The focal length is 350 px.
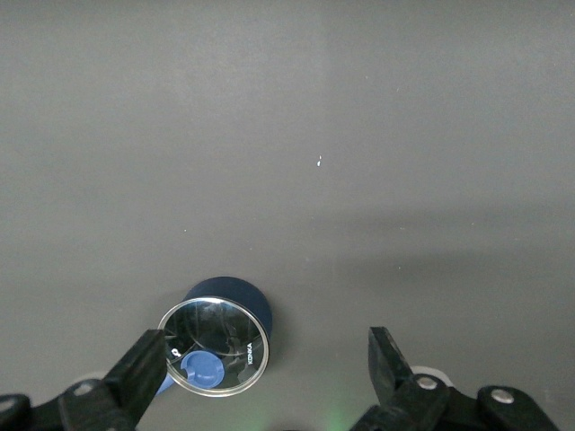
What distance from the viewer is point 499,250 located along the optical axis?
0.54m

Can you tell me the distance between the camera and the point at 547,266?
0.54m

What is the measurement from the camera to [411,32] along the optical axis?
46.9 centimetres

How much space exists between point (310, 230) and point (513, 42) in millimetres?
381

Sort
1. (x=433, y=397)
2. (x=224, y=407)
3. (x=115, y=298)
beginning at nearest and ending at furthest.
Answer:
(x=433, y=397) < (x=115, y=298) < (x=224, y=407)

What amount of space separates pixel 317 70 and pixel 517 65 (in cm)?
27.3

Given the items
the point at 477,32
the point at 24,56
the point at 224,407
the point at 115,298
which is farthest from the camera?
the point at 224,407

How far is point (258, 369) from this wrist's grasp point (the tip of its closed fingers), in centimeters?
38.7

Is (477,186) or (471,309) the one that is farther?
(471,309)

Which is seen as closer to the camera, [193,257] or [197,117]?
[197,117]

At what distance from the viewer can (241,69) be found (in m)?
0.49

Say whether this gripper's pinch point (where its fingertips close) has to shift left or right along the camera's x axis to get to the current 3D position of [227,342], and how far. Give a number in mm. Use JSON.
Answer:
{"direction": "left", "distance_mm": 81}

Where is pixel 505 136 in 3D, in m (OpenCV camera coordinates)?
(0.309, -0.118, 0.496)

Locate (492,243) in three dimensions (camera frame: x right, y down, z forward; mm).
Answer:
(315, 38, 538)

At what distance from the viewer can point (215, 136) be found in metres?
0.52

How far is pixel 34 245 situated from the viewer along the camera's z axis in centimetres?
58.6

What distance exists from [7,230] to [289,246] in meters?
0.48

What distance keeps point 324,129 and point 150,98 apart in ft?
0.86

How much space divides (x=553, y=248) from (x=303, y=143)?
420 mm

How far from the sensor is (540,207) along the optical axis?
20.46 inches

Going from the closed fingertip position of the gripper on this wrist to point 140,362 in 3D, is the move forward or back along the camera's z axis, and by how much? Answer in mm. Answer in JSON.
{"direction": "back", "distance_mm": 39}

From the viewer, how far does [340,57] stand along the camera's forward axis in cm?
48.3

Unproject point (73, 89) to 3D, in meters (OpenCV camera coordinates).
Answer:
(-0.325, -0.195, 0.516)

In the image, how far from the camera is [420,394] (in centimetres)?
10.0

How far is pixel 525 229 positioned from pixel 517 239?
0.02 metres

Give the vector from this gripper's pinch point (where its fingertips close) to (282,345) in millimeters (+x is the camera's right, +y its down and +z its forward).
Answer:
(-3, 158, 443)

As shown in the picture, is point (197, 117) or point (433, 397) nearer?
point (433, 397)
